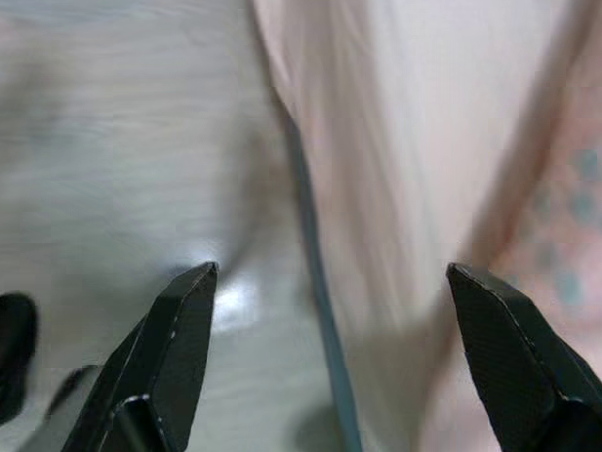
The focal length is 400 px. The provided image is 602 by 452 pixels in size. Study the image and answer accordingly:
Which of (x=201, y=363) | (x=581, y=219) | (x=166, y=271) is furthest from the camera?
(x=166, y=271)

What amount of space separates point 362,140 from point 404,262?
0.303 feet

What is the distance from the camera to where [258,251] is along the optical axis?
62.3cm

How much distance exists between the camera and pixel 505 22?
0.24 metres

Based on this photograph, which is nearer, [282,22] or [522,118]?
[522,118]

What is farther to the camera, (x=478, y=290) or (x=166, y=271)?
(x=166, y=271)

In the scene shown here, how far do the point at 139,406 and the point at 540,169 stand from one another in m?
0.26

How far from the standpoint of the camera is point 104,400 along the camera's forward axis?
0.07 m

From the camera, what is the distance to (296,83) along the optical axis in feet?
1.29

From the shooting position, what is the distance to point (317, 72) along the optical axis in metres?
0.34

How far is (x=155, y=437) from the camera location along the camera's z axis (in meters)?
0.07

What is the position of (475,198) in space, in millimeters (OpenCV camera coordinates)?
(107, -17, 242)

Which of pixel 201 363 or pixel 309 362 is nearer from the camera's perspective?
pixel 201 363

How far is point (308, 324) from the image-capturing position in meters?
0.64

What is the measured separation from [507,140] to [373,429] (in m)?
0.22

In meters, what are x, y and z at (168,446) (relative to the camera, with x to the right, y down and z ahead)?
(-0.025, 0.041, 0.074)

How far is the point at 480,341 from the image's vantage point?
0.310 feet

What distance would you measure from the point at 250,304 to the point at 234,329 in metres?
0.05

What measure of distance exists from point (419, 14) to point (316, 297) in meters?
0.46

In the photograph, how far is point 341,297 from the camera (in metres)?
0.34

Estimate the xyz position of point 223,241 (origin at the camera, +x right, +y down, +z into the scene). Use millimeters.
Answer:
(-120, 24, 616)

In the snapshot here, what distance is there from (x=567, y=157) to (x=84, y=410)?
281 mm

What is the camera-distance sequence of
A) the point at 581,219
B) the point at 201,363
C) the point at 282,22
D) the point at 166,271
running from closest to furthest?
the point at 201,363 < the point at 581,219 < the point at 282,22 < the point at 166,271
